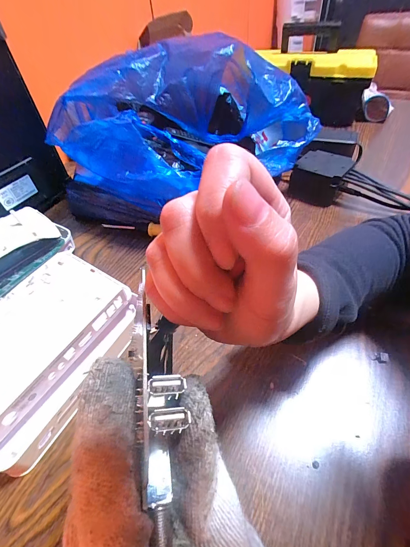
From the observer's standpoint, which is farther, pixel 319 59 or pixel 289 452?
pixel 319 59

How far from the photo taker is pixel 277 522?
0.188 metres

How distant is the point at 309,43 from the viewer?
58.9 centimetres

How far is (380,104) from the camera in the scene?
1.919 feet

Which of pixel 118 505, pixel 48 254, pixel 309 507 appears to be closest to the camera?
pixel 118 505

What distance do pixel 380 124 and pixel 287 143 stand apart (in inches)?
15.31

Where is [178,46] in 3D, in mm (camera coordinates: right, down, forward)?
(-33, -288, 343)

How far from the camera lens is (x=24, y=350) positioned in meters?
0.265

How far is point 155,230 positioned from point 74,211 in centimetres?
16.2

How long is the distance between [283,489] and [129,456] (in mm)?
165

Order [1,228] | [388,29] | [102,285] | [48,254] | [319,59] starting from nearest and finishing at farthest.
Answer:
[102,285] → [48,254] → [1,228] → [319,59] → [388,29]

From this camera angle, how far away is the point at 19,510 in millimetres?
202

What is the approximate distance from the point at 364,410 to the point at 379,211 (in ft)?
0.967

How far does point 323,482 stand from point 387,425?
7.3cm

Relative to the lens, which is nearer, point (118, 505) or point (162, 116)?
point (118, 505)

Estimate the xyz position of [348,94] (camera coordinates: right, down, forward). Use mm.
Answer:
(294, -367, 553)

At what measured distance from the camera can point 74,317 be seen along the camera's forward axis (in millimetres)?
284

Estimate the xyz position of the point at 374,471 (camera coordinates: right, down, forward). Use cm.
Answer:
(12.9, 15.0, 20.5)

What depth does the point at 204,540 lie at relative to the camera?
101mm

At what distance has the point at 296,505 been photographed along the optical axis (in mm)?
194

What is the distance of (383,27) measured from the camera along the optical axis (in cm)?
75.1

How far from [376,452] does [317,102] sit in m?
0.628

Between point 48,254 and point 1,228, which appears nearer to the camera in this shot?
point 48,254
